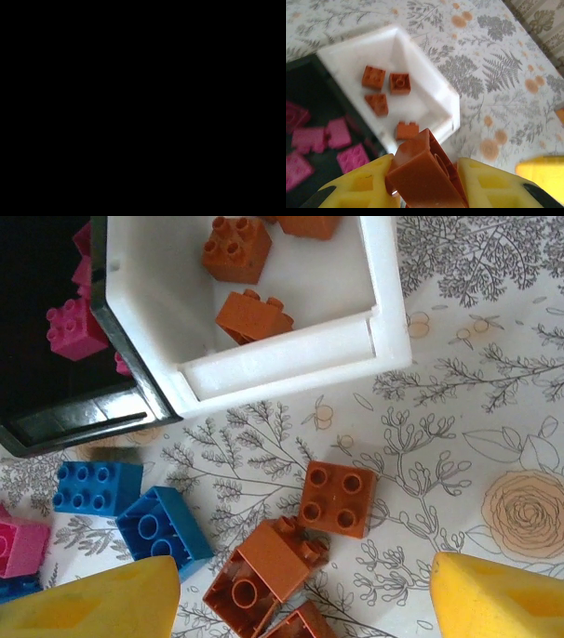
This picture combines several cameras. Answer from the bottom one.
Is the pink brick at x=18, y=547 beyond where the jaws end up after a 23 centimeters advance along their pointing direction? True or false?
False.
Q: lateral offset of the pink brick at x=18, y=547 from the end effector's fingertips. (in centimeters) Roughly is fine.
17 centimeters to the left.
